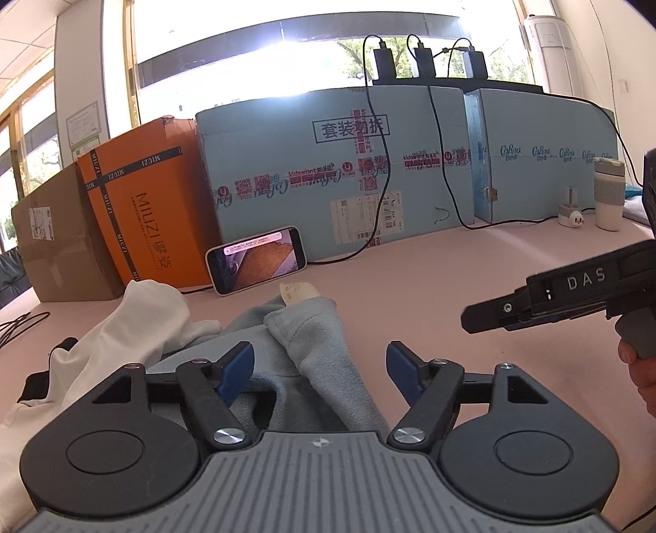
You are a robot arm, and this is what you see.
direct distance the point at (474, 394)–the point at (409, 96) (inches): 20.1
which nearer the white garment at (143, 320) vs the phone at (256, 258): white garment
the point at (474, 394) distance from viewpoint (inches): 3.5
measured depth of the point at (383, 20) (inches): 107.2
